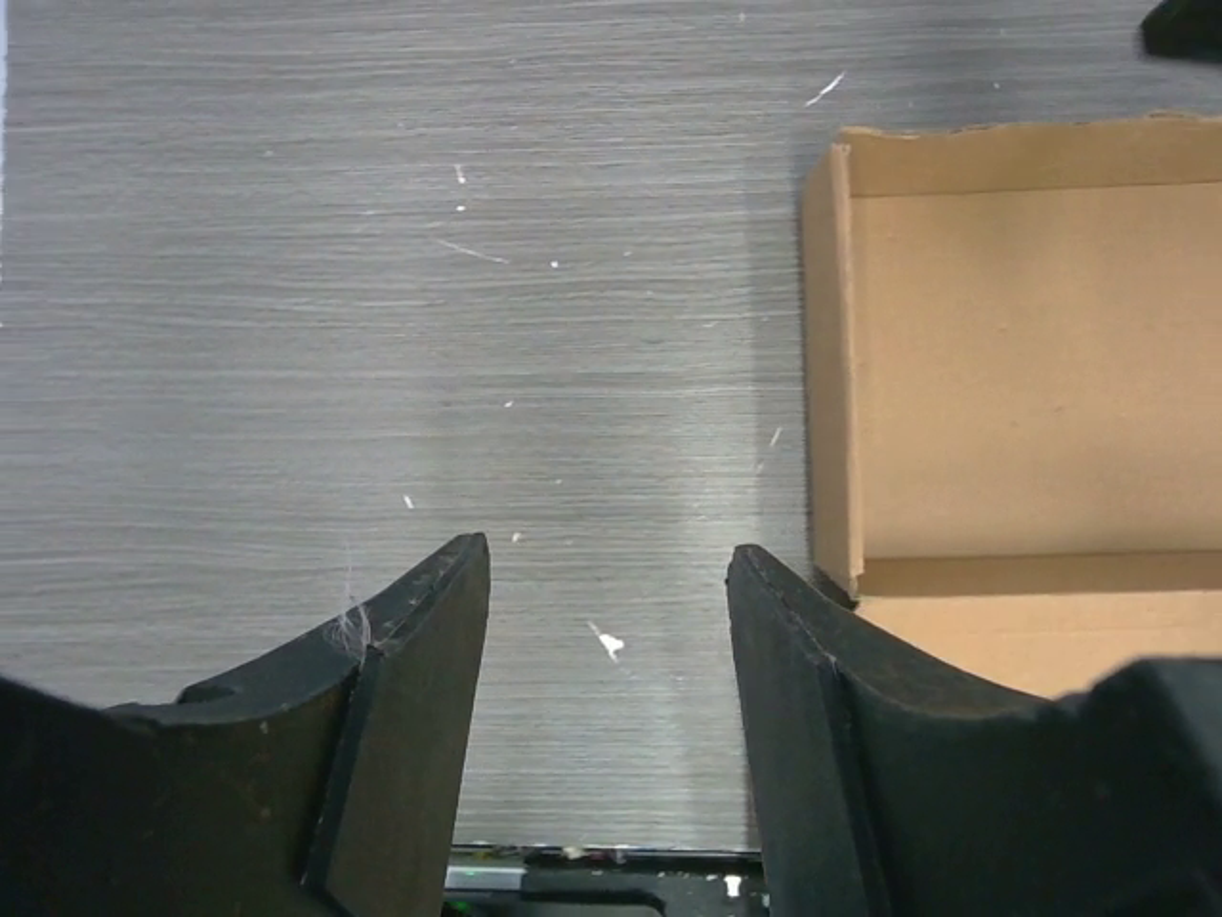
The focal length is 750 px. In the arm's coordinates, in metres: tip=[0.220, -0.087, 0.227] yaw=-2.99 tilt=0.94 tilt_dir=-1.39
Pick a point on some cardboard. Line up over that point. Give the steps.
Cardboard: at (1016, 281)
Spot straight below the gripper: (623, 522)
Gap right in the image ≈ 0.190 m
Gap up in the image ≈ 0.117 m
Image right, in the arm's axes = (cos(yaw), sin(yaw)) = (cos(-2.99), sin(-2.99)) = (-0.989, -0.151)
Image up, in the arm's axes = (-sin(yaw), cos(yaw)) = (0.151, -0.989)
Move = gap right × image right + gap up × image up = 0.190 × (-0.989, -0.151) + 0.117 × (0.151, -0.989) = (-0.170, -0.144) m
New position = tip + move = (0.220, -0.087) + (-0.170, -0.144) = (0.050, -0.231) m
Length of the move = √((-0.170)² + (-0.144)²) = 0.223 m
Lined up before the move (within 0.02 m)? 0.223 ≥ 0.02, so no
